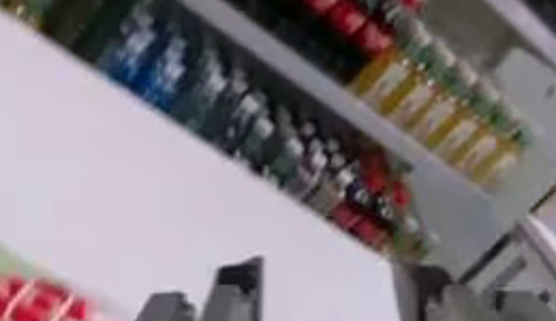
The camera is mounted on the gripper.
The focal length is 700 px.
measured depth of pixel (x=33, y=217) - 36 cm.
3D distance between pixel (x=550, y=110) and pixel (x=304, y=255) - 122 cm.
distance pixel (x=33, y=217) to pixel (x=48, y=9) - 96 cm.
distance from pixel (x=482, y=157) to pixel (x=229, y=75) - 58 cm.
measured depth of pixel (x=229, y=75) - 144 cm.
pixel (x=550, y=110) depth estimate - 159 cm.
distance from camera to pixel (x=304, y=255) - 54 cm.
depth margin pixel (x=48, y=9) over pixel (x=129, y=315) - 87 cm.
